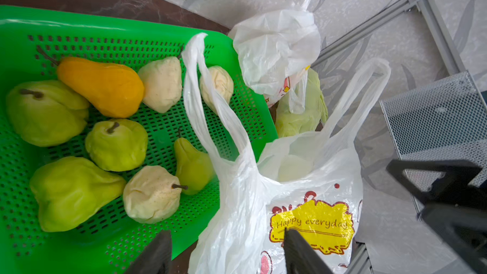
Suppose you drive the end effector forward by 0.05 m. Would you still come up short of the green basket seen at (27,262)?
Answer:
No.
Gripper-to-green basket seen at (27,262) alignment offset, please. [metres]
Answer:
0.160 m left, then 0.061 m down.
